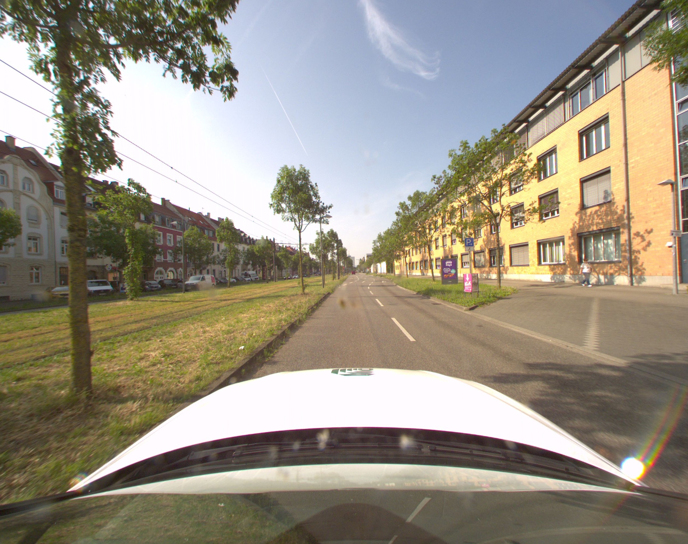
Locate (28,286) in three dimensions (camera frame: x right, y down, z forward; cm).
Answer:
(-3414, 169, 2738)

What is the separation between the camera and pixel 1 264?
2538cm

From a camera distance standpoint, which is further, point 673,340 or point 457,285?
point 457,285

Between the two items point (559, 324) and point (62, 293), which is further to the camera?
point (62, 293)

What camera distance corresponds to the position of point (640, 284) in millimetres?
13737

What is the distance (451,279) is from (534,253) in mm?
6985

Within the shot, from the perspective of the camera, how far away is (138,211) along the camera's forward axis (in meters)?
17.1

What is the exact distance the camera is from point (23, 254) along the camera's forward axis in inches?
1071

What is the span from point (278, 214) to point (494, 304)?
12.7 m

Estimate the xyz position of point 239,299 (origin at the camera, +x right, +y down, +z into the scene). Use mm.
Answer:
(-6989, 1815, 16442)

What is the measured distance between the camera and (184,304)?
48.3 feet

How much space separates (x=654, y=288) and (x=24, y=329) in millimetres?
25832

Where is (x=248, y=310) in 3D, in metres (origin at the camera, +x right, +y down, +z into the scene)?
(-4.08, 1.60, 10.42)

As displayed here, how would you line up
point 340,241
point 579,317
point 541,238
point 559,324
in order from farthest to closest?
point 340,241
point 541,238
point 579,317
point 559,324

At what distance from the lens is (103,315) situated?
11.5m

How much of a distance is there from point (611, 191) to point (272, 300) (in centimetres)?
2039

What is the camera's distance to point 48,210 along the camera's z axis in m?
29.6

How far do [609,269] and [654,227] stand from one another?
3156 millimetres

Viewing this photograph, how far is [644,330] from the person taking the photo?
5.79 meters

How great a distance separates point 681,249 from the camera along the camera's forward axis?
1209 centimetres

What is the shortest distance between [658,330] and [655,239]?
38.0ft

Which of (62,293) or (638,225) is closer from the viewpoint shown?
(638,225)

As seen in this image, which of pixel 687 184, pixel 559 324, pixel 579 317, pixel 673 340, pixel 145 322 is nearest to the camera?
pixel 673 340
